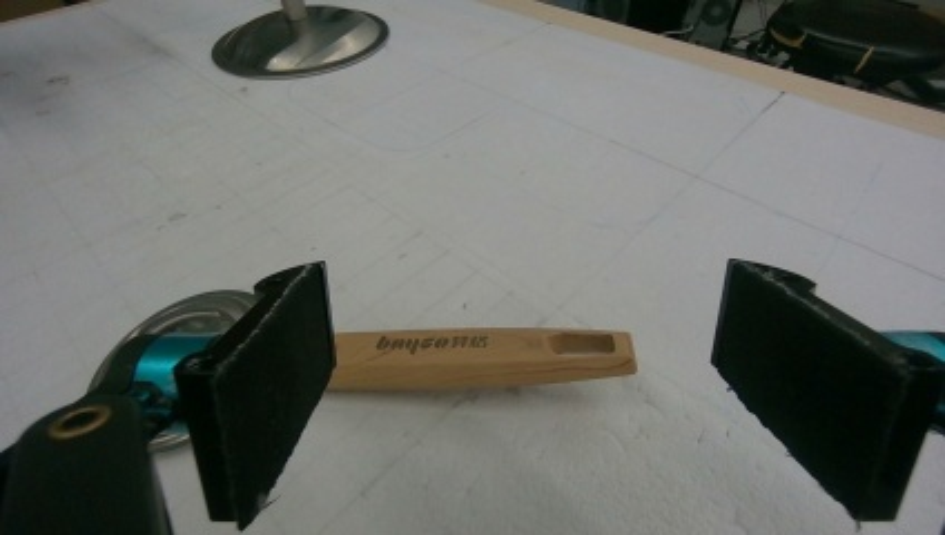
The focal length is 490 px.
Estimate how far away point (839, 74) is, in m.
0.875
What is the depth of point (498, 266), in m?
0.221
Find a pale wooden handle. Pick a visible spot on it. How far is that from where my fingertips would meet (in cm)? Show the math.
Where the fingertips would meet: at (510, 295), depth: about 11.2 cm
Pale wooden handle: at (464, 357), depth: about 16.1 cm
Ahead = object depth - fingertip depth = 16.1 - 11.2 = 4.9 cm
Right of the fingertips: about -1.1 cm
Down from the fingertips: about 2.4 cm
Straight-line distance = sqrt(ahead^2 + right^2 + down^2) = sqrt(4.9^2 + (-1.1)^2 + 2.4^2) = 5.6 cm
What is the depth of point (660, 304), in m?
0.203
